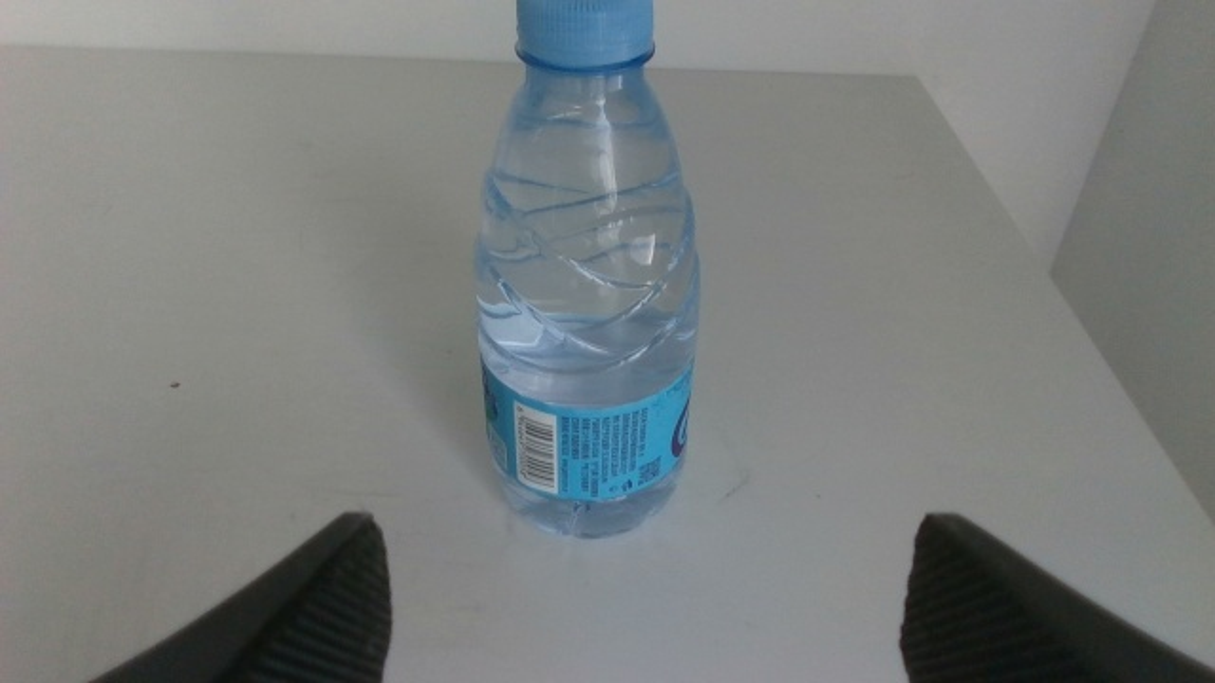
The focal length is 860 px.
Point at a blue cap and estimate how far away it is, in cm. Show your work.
Location: (579, 35)
Opposite edges: (519, 34), (652, 34)
Size in pixels = 652 - 519 = 133 px
Actual size: about 3.0 cm
Depth = focal length * actual size / size in pixels = 860 * 3.0 / 133 = 19.4 cm
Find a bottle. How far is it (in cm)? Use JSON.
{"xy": [589, 268], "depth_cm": 21.8}
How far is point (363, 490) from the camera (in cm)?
29.6
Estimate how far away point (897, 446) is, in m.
0.323
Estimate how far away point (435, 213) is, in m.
0.440
